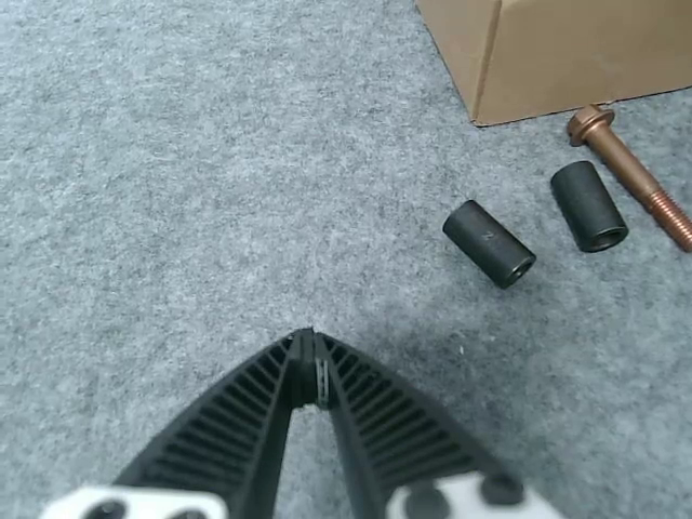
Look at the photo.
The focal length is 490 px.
A straight line from the long bolt at (633, 178) to the spot at (177, 106) would be 21.7 centimetres long.
Out of the spot at (490, 410) and the long bolt at (633, 178), closest to the camera is the spot at (490, 410).
The camera sees the spot at (177, 106) at a depth of 25.4 centimetres.
Measured from the camera, the spot at (297, 91) is 25.5 centimetres away.
The spot at (397, 321) has a depth from the camera of 18.9 centimetres.
